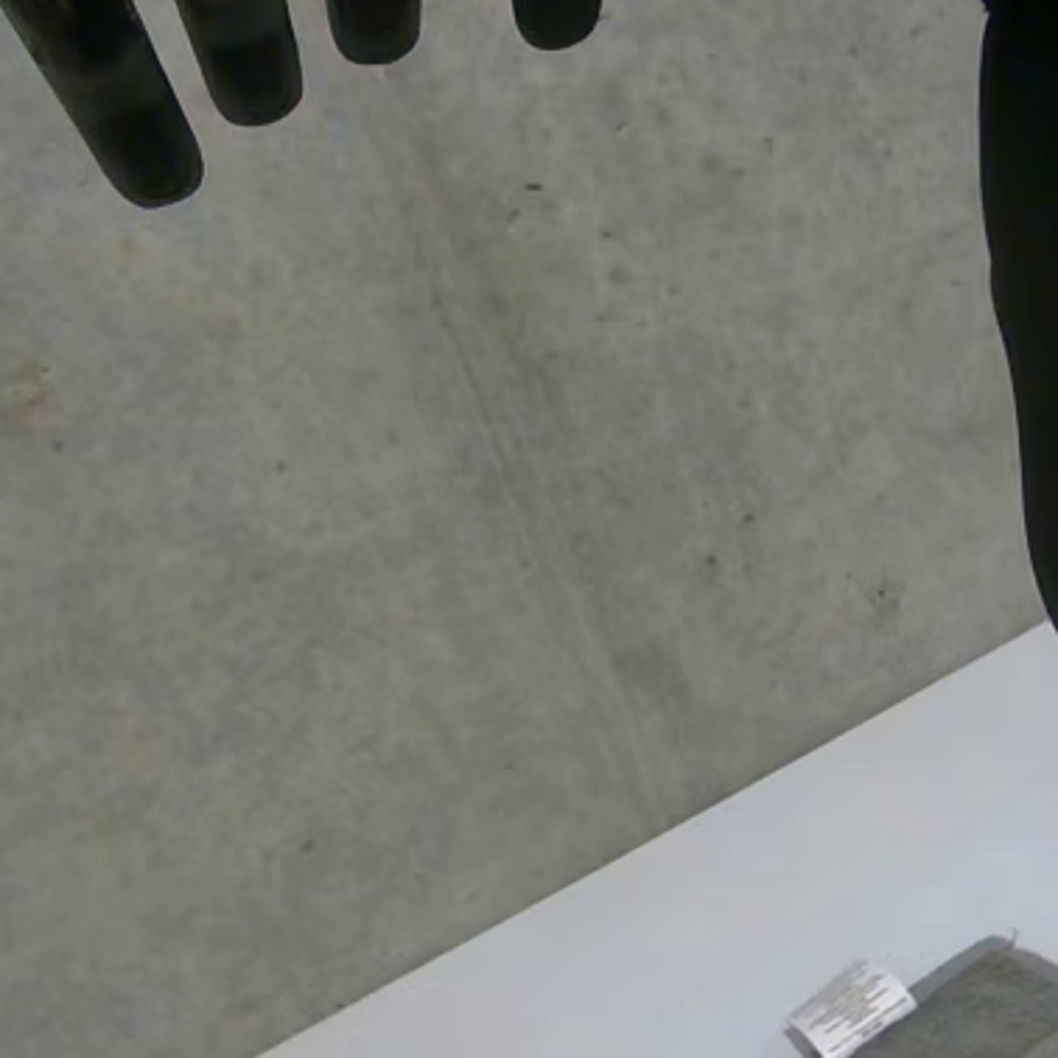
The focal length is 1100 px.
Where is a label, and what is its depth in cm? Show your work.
Position in the image: (846, 1011)
Endpoints: (801, 1047), (895, 977)
Apparent span = sqrt((895 - 801)^2 + (1047 - 977)^2) = 117 px
Physical span ≈ 4.9 cm
Depth = focal length * physical span / apparent span = 1100 * 4.9 / 117 = 46.1 cm
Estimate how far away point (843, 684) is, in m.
0.775
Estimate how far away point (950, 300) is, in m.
0.808
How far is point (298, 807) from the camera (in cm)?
65.7
